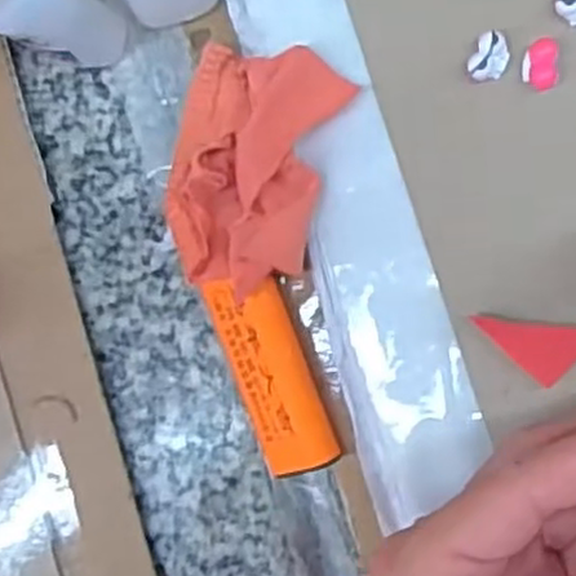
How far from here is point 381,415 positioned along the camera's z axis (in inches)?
10.35

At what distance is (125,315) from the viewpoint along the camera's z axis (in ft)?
0.954

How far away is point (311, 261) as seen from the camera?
10.50 inches

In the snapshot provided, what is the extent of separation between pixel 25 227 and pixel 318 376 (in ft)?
0.345

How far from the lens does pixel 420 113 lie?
0.845 ft

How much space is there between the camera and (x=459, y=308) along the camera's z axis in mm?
256

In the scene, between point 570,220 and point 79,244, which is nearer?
point 570,220

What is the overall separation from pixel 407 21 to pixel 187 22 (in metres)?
0.071

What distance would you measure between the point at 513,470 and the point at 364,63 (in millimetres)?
131

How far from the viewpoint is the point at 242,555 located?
0.920 feet

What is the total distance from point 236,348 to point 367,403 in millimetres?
43

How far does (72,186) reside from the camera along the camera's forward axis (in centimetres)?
29.6

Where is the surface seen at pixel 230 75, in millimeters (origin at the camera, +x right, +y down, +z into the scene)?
(-17, -65, 270)

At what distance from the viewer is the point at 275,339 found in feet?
0.875

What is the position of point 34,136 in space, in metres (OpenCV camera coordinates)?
(-0.081, -0.049, 0.294)

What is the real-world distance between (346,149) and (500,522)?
0.121m

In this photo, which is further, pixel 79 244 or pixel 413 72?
pixel 79 244

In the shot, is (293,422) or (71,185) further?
(71,185)

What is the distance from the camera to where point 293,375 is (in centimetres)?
26.7

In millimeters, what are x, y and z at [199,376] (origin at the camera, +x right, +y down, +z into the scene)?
(-27, 28, 285)

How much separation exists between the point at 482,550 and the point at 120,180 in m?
0.165
